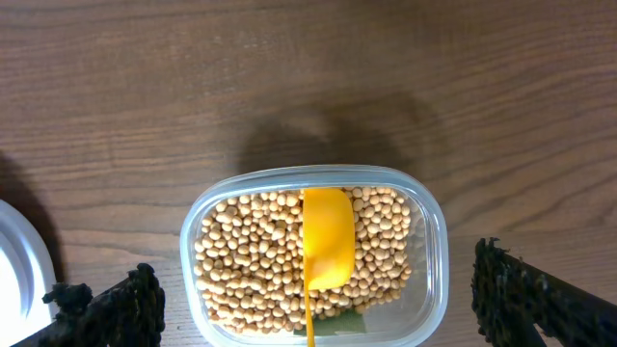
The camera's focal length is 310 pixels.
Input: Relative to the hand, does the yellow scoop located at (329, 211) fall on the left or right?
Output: To bring the tool in line with the yellow scoop located at (329, 211), nudge it right.
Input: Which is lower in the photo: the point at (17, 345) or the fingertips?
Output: The point at (17, 345) is lower in the photo.
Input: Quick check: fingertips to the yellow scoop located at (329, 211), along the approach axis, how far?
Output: In the gripper's forward direction, the gap from the tips to the yellow scoop located at (329, 211) measures 9.5 centimeters.
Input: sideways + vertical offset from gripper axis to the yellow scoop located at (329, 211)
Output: The sideways and vertical offset from the gripper's axis to the yellow scoop located at (329, 211) is 1.4 centimeters right and 3.2 centimeters down.
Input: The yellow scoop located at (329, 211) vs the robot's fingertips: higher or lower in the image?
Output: The yellow scoop located at (329, 211) is higher in the image.
